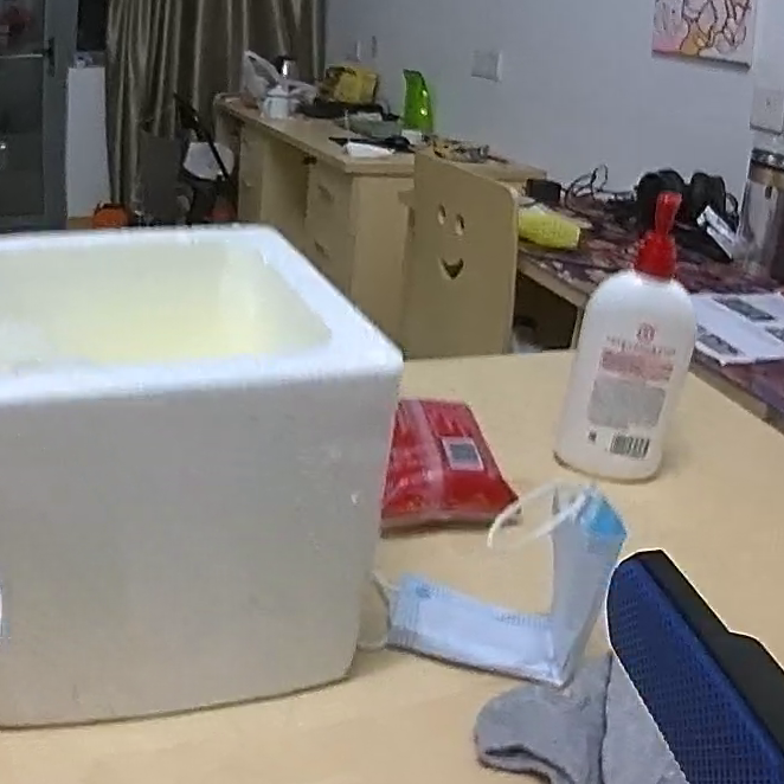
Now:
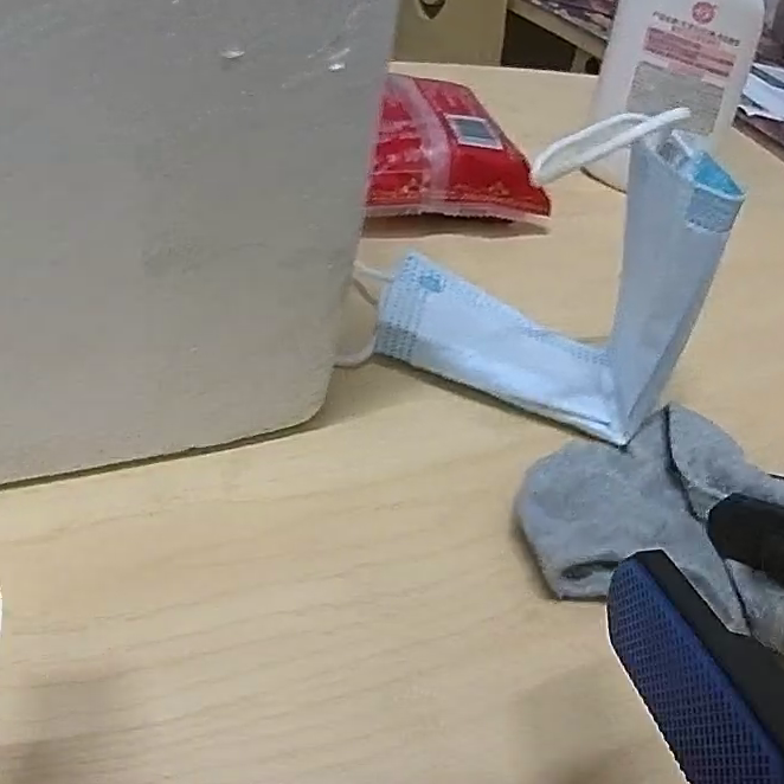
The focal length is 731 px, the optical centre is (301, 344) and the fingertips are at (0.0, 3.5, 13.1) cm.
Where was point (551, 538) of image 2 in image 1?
[494, 735]
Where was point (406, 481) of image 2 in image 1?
[403, 715]
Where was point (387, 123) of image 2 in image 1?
[398, 450]
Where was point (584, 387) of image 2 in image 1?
[531, 653]
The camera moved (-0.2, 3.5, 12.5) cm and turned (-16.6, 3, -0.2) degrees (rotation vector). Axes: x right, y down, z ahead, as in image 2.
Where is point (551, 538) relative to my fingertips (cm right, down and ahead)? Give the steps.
Same point in image 1: (494, 735)
Lens distortion: too large to triangulate
Depth ~ 17.8 cm
Right of the camera ~ 6.5 cm
Down from the camera ~ 5.1 cm
Offset = (right, down, depth) - fingertips = (6.5, 5.1, 17.8) - (0.0, 3.5, 13.1) = (6.5, 1.6, 4.7) cm
Would closing now pinch that exact spot? no
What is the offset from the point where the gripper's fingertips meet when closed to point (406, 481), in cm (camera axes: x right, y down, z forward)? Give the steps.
Same point in image 1: (403, 715)
Lens distortion: too large to triangulate
Depth ~ 20.0 cm
Right of the camera = (x - centre x) * depth / focal length = (406 - 301) * 20.0 / 731 = 2.9 cm
Down from the camera = (y - centre y) * depth / focal length = (481 - 344) * 20.0 / 731 = 3.7 cm
Offset = (right, down, depth) - fingertips = (2.9, 3.7, 20.0) - (0.0, 3.5, 13.1) = (2.9, 0.2, 6.9) cm
Would closing now pinch that exact spot? no
